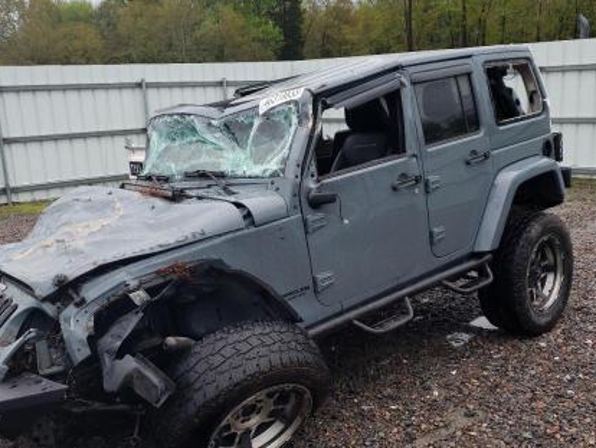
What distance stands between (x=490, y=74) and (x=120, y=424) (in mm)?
3513

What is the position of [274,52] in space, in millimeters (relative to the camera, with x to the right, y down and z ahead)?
(-1873, -13351, 53138)

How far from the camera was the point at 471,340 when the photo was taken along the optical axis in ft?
16.8

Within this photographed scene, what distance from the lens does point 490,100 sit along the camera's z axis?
190 inches

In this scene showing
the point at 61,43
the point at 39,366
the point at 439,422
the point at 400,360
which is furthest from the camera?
the point at 61,43

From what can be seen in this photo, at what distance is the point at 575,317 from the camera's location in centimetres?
548

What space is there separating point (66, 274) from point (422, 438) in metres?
2.12

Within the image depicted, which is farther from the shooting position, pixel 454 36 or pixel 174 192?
pixel 454 36

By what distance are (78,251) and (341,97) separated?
1.77m

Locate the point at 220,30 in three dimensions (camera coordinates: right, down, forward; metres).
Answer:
(-5.31, -13.22, 46.70)

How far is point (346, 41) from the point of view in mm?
49299

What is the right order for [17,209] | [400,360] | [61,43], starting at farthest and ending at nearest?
[61,43], [17,209], [400,360]

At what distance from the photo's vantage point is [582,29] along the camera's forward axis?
1330 centimetres

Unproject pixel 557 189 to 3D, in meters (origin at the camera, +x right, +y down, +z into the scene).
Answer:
(2.03, -0.27, 5.29)

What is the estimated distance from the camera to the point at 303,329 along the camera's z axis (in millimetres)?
3631

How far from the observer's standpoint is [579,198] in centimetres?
1118

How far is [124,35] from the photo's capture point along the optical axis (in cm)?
4701

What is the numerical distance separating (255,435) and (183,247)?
3.60 feet

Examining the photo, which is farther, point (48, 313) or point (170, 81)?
point (170, 81)

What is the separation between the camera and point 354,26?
4685cm

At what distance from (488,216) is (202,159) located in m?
2.01

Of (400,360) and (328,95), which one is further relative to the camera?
(400,360)

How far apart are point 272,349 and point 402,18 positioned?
135 feet
